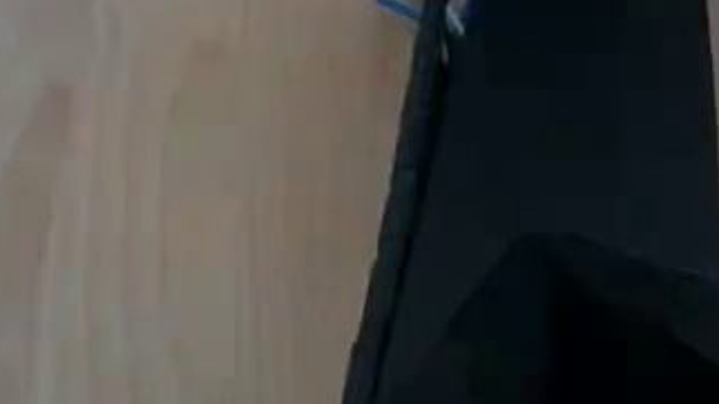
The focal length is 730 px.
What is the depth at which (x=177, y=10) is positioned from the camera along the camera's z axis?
0.731 ft

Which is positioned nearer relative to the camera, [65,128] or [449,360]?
[449,360]

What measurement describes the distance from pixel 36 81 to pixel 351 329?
11.6 cm

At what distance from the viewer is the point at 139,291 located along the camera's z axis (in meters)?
0.174

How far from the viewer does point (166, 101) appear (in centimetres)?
20.4

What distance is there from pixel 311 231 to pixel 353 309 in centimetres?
2.3

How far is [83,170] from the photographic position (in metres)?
0.194

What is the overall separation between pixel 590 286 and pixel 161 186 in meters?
0.130

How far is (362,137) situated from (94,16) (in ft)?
0.305

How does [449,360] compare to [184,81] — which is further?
[184,81]

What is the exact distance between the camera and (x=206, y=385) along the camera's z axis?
16.1cm

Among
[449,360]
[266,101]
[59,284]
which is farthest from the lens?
[266,101]

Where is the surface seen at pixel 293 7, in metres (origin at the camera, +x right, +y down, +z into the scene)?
(-0.019, -0.058, 0.218)

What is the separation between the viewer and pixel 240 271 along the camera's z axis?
0.174m

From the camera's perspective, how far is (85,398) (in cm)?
16.3

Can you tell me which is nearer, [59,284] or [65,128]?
[59,284]

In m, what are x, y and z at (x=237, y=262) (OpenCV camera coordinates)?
(-0.027, 0.013, 0.175)

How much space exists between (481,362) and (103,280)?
129 millimetres

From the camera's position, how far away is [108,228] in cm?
18.4

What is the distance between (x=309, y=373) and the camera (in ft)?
0.522

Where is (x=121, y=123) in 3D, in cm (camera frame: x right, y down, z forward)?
(-6.1, -2.1, 20.1)

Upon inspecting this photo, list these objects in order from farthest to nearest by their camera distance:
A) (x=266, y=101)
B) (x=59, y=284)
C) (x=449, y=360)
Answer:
(x=266, y=101) → (x=59, y=284) → (x=449, y=360)

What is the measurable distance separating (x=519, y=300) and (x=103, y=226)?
5.12 inches
